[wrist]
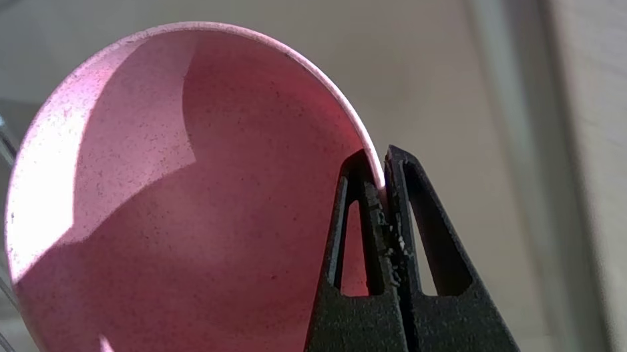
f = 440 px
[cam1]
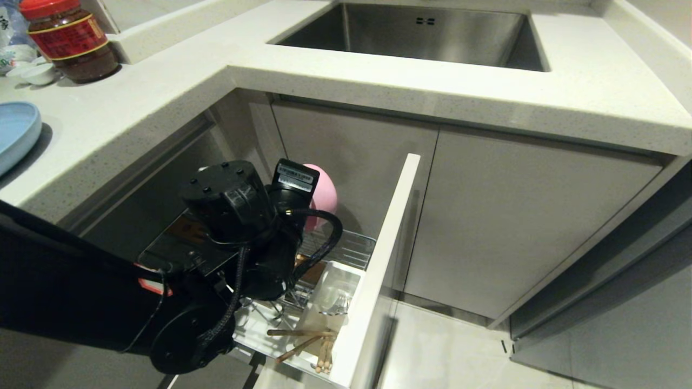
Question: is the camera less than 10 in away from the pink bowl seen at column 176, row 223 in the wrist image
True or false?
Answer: True

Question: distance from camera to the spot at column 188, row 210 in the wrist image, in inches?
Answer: 7.5 in

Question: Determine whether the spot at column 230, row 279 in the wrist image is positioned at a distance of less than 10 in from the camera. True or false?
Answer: True

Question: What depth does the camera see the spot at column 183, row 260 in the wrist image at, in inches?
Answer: 7.4 in

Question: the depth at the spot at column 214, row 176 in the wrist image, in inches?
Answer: 7.4 in

